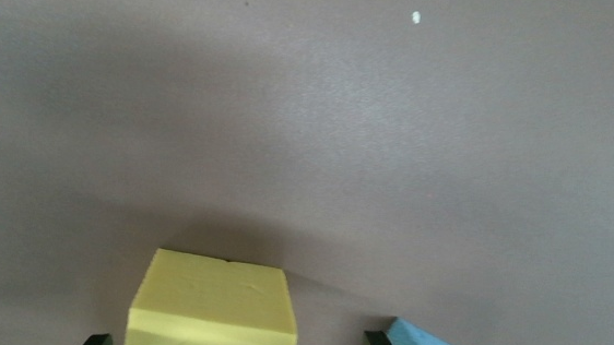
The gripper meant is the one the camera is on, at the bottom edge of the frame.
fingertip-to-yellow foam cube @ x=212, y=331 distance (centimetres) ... 1.7
